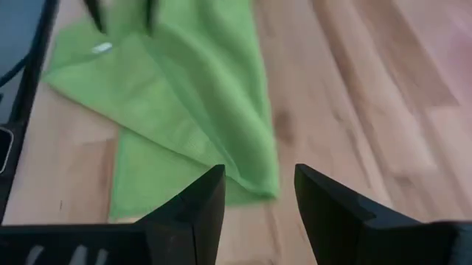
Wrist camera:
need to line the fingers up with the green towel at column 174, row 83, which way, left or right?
left

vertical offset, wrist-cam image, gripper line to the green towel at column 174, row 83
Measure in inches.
0.7 inches up

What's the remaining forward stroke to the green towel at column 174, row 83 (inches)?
about 5.7 inches

